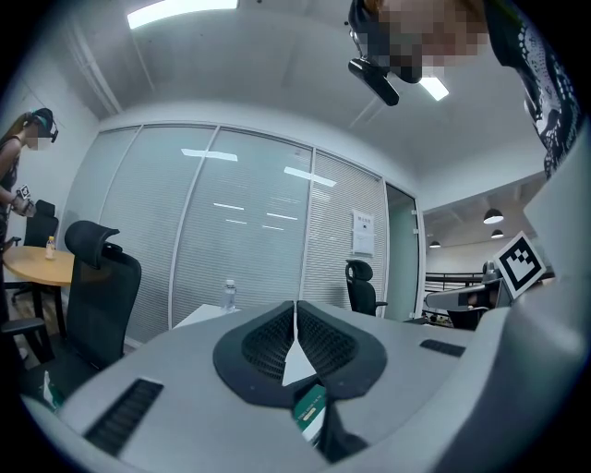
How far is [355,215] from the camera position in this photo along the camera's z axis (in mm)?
1449

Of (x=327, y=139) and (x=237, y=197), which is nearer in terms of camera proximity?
(x=237, y=197)

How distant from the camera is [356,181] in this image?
5.096ft

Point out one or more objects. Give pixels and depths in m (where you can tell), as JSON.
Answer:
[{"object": "small bottle", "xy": [229, 294], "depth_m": 0.528}, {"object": "tissue pack", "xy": [311, 411]}, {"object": "round wooden table", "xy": [42, 267]}]

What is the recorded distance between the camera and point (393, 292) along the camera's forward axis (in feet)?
6.163

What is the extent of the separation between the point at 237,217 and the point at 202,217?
0.300m

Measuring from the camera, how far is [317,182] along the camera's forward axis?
1.385 meters

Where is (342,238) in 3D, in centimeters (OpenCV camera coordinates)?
(49.8, 3.3, 136.8)

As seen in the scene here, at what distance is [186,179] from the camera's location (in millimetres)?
1030

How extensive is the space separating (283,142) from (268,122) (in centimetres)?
36.1

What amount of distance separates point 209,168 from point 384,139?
8.825 ft

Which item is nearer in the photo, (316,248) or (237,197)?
(237,197)

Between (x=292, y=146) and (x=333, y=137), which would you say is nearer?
(x=292, y=146)

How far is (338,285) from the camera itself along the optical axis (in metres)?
1.282

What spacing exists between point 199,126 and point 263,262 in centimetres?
162.5

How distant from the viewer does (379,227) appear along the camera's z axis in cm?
154.2

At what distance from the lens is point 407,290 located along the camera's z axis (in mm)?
1770

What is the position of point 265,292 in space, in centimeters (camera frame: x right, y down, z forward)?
(-22.8, 47.2, 109.4)
